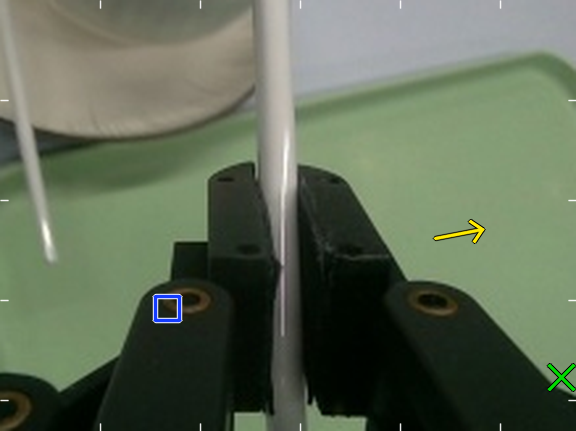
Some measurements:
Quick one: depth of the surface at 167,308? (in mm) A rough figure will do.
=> 70
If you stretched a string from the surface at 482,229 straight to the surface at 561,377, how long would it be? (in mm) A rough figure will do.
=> 79
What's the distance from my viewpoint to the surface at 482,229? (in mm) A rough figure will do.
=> 306
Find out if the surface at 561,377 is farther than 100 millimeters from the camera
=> Yep
